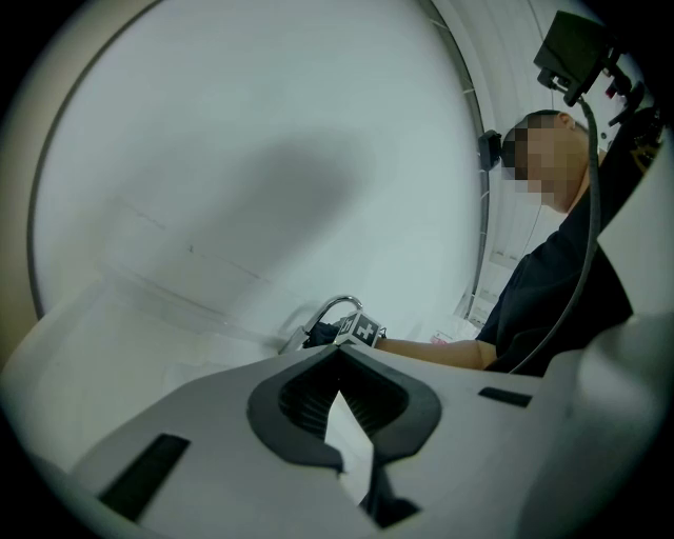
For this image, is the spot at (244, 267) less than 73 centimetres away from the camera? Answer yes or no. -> Yes.
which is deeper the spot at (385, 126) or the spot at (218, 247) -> The spot at (385, 126).
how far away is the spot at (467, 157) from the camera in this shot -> 81.2 centimetres.
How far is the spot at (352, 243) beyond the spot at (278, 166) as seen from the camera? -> 18.9 centimetres.
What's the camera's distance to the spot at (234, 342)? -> 33.8 centimetres.
